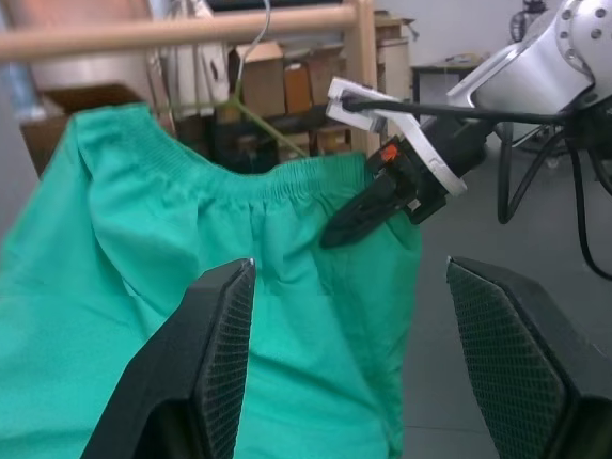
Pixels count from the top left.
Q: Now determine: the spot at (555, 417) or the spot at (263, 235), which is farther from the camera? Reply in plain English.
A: For the spot at (555, 417) versus the spot at (263, 235), the deeper object is the spot at (263, 235).
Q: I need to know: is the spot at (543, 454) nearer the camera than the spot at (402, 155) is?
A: yes
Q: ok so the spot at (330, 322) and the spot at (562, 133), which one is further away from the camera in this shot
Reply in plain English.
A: Comparing how far the spot at (330, 322) and the spot at (562, 133) are from the camera, the farther is the spot at (330, 322).
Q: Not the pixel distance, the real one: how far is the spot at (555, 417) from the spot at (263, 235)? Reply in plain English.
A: The spot at (555, 417) and the spot at (263, 235) are 28.6 centimetres apart.
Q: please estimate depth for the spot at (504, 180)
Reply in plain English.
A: The depth of the spot at (504, 180) is 27.0 centimetres.
